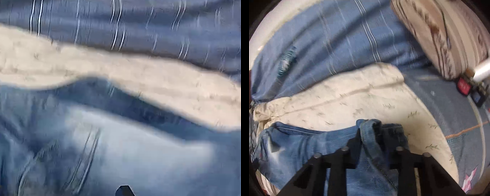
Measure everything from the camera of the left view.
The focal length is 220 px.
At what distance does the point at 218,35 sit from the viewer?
1.779 ft

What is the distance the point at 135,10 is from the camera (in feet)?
1.466

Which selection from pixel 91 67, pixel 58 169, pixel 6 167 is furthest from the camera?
pixel 91 67

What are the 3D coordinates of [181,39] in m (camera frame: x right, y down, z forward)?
(0.143, -0.132, 0.477)

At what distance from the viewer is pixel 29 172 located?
0.142 metres

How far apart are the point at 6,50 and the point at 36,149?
241 millimetres

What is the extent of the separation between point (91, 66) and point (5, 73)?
5.63 inches

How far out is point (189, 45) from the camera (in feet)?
1.587

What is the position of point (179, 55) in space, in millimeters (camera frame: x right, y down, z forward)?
(137, -97, 484)

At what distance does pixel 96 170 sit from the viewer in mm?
179

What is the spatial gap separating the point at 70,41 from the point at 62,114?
22.8 cm

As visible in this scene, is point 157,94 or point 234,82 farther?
point 234,82

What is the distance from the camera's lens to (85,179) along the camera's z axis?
16.8 centimetres

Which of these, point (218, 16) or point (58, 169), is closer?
point (58, 169)

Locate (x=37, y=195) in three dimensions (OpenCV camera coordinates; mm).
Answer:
(-55, 68, 133)

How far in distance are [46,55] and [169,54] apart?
0.867 ft

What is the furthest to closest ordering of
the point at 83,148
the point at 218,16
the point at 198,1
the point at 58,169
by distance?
the point at 218,16, the point at 198,1, the point at 83,148, the point at 58,169

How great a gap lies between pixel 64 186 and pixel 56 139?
49mm

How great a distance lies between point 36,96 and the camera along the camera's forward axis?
0.216m

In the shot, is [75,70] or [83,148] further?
[75,70]

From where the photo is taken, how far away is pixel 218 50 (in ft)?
1.732

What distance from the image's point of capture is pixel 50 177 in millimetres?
151

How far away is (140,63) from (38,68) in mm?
203
